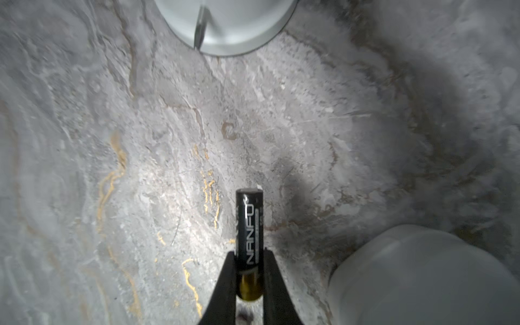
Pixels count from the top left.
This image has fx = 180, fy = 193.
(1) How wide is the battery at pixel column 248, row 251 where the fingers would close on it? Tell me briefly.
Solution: It's about 0.012 metres across.
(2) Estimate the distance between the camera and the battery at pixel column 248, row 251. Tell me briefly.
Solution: Estimated at 0.081 metres.
